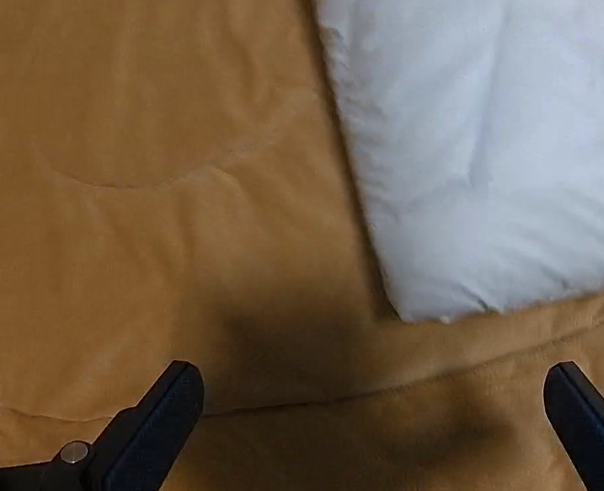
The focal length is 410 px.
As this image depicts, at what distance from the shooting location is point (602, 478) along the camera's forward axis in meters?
0.061

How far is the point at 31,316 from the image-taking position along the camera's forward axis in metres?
0.175

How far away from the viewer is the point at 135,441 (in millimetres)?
78

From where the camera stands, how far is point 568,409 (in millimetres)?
85

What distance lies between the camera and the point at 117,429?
0.081 metres

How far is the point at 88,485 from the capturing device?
0.062 m

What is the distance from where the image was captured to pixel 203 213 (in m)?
0.167

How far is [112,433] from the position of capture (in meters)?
0.079
